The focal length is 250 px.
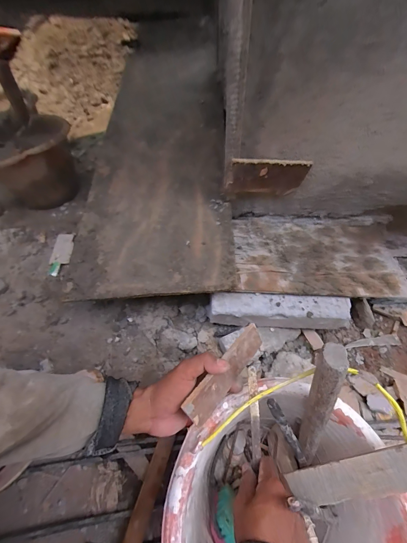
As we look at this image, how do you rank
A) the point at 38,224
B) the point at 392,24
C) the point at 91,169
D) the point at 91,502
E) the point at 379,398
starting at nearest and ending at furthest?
the point at 392,24, the point at 91,502, the point at 379,398, the point at 38,224, the point at 91,169

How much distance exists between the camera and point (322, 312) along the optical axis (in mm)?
541

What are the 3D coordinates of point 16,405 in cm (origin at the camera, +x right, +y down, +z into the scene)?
(-20.0, 14.4, 26.5)

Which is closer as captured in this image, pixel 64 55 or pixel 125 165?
pixel 125 165

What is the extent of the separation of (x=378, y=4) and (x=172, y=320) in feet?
2.080

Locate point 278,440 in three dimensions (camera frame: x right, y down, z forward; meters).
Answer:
(0.125, 0.281, 0.406)

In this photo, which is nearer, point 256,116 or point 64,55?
point 256,116

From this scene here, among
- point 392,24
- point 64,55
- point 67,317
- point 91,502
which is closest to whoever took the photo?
point 392,24

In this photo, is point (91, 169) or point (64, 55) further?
point (64, 55)

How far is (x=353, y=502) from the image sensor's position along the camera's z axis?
340 mm

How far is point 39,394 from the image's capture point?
277 mm

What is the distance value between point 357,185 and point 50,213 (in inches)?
31.89

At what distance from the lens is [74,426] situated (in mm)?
274

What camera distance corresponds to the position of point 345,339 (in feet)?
2.044

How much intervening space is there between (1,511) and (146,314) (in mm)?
443

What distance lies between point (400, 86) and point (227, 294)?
46.7 centimetres

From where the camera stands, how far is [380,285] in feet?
1.836

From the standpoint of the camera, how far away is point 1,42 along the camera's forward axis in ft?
3.014

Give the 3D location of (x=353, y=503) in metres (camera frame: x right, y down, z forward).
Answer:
(0.211, 0.327, 0.340)

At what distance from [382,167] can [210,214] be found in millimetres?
388

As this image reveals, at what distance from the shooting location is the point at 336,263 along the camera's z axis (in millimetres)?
591

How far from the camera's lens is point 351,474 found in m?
0.286

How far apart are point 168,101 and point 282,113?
563 mm
